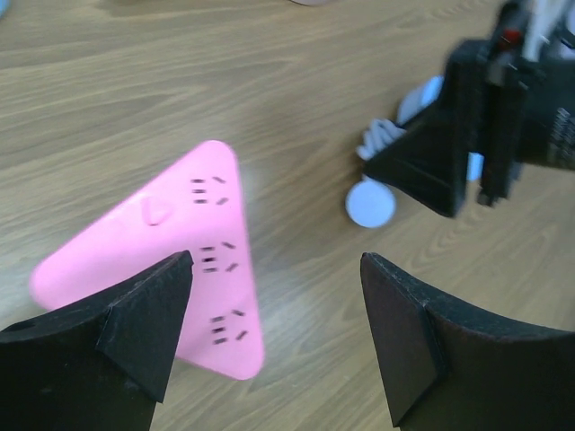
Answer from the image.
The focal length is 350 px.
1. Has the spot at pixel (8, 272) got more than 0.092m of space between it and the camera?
Yes.
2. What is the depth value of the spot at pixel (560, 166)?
Maybe 17.8cm.
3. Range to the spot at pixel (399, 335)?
Somewhere near 10.0cm.
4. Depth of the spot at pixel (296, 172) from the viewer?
Its depth is about 28.1cm.
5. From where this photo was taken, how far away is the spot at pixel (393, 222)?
31.6cm.
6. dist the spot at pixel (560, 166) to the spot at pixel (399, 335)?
Just about 14.6cm.
